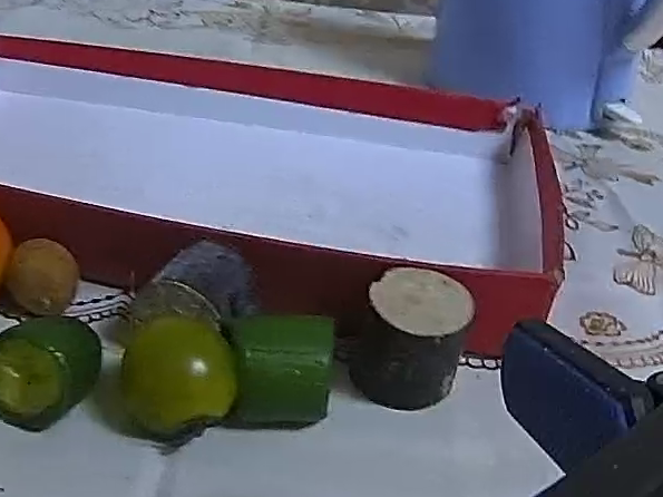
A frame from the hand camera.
> Suppose the lens is sharp at the distance of the green fruit at pixel (178, 369). Is the blue kettle blurry from being in front of the focus or behind the focus?
behind the focus
> If a flashlight at the green fruit at pixel (178, 369) were aimed straight at the blue kettle, which way across the photo would its beam point, right or left?
right
> Were the photo printed and hung upside down on a wall, which of the blue kettle or the green fruit at pixel (178, 369) would be seen nearer the ceiling?
the green fruit
> To avoid crossing, the arm entering from the image's right edge should take which object, the green fruit at pixel (178, 369) or the blue kettle?
the blue kettle
> If the red box at pixel (129, 157) slid sideways at a constant speed, which way, right or left, would get it out of the photo later?
right
> If the red box at pixel (129, 157) were slid sideways to the nearer side edge of the photo, which edge would it reach, left or right?
left
